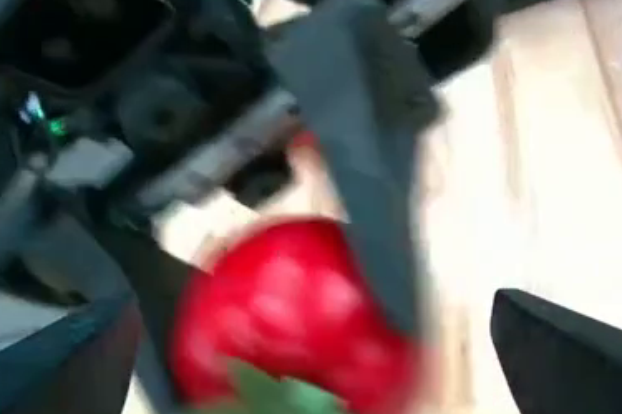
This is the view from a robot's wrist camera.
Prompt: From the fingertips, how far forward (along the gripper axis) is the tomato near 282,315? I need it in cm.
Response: 0.9 centimetres

